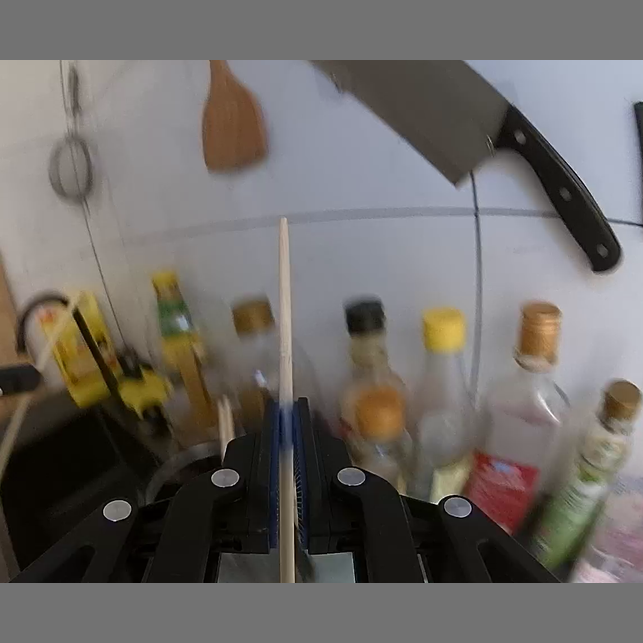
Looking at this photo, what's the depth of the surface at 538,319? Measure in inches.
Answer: 7.6
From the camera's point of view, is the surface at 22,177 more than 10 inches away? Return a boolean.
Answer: true
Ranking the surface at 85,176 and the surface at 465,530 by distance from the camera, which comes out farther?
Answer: surface at 85,176
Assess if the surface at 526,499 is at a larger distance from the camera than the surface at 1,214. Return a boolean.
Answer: false
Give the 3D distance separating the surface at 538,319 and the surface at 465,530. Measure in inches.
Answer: 6.9
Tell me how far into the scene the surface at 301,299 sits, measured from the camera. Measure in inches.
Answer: 14.5
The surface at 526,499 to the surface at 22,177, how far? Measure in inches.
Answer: 38.4
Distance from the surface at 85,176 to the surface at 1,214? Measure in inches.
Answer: 9.1
